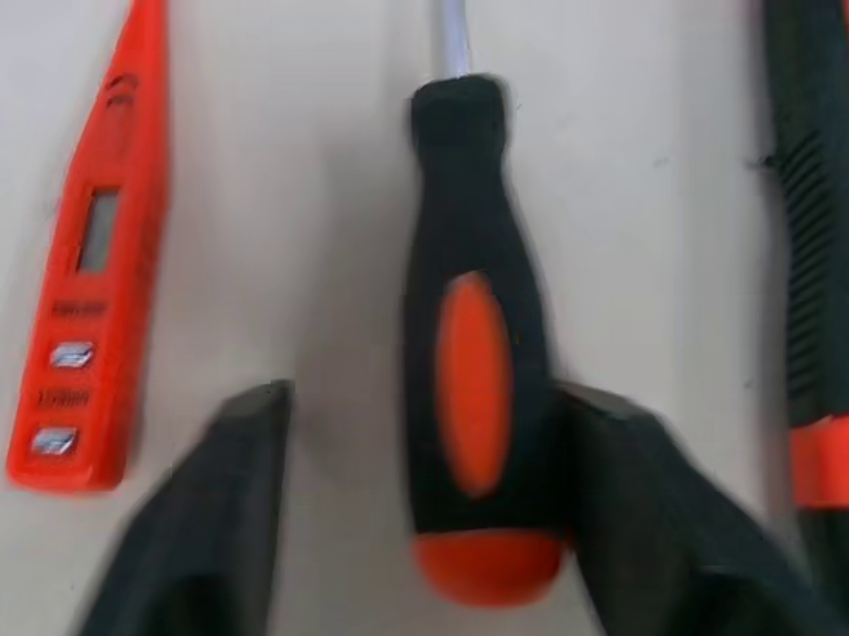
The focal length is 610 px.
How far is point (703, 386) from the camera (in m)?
0.101
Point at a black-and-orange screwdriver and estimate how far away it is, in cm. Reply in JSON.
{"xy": [474, 401], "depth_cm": 8.5}
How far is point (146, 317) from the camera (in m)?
0.111
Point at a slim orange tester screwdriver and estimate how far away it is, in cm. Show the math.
Position in the image: (89, 278)
Edges: (52, 236), (158, 257)
Span in pixels = √((158 - 52)² + (257 - 236)²) = 108 px
Real span ≈ 1.9 cm
Depth = focal length × real span / span in pixels = 610 × 1.9 / 108 = 10.7 cm
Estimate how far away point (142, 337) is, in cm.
11.0
